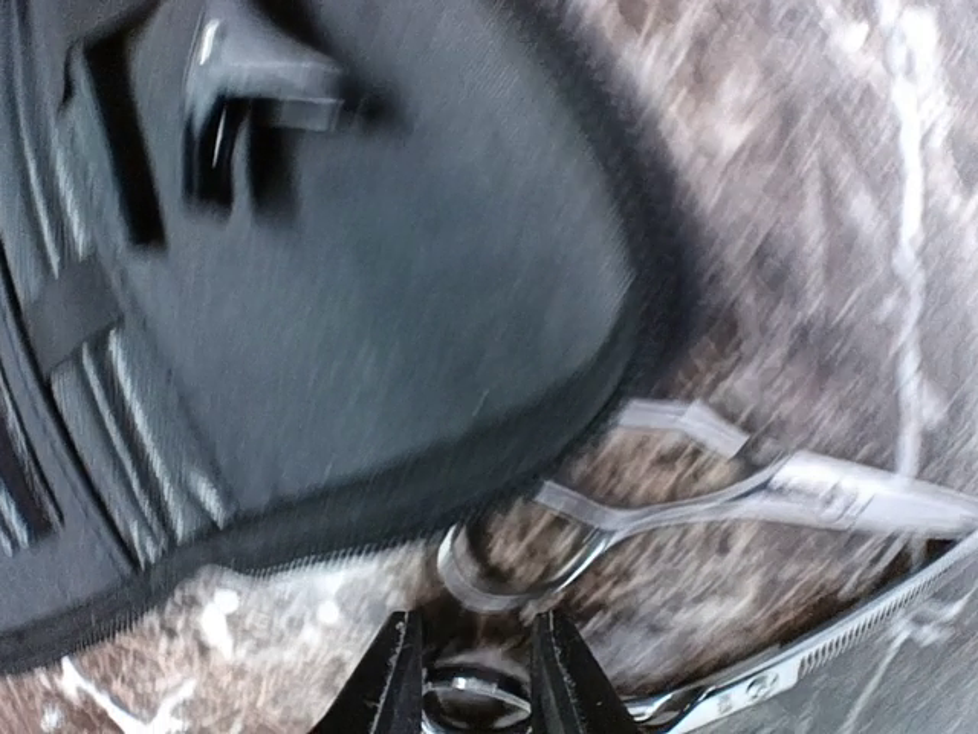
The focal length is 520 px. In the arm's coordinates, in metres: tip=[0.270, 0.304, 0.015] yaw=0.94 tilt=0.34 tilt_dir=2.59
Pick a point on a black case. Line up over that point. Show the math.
Black case: at (300, 332)
Spot straight below the gripper: (477, 628)
Error right in the image ≈ -0.026 m
Error up in the image ≈ 0.059 m
Image right, in the arm's axes = (cos(yaw), sin(yaw)) = (cos(0.94), sin(0.94)) = (0.590, 0.808)
Image up, in the arm's axes = (-sin(yaw), cos(yaw)) = (-0.808, 0.590)
Move = error right · image right + error up · image up = -0.026 · (0.590, 0.808) + 0.059 · (-0.808, 0.590) = (-0.063, 0.014) m
New position = tip + move = (0.270, 0.304) + (-0.063, 0.014) = (0.207, 0.318) m
Distance to move = √((-0.063)² + 0.014²) = 0.065 m
Lined up before moving (within 0.02 m)? 0.065 ≥ 0.02, so no
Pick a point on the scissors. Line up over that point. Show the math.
Scissors: at (799, 488)
Spot straight below the gripper: (477, 628)
Error right in the image ≈ 0.064 m
Error up in the image ≈ 0.028 m
Image right, in the arm's axes = (cos(yaw), sin(yaw)) = (cos(0.94), sin(0.94)) = (0.590, 0.808)
Image up, in the arm's axes = (-sin(yaw), cos(yaw)) = (-0.808, 0.590)
Move = error right · image right + error up · image up = 0.064 · (0.590, 0.808) + 0.028 · (-0.808, 0.590) = (0.015, 0.068) m
New position = tip + move = (0.270, 0.304) + (0.015, 0.068) = (0.285, 0.372) m
Distance to move = √(0.015² + 0.068²) = 0.070 m
Lined up before moving (within 0.02 m)? 0.070 ≥ 0.02, so no
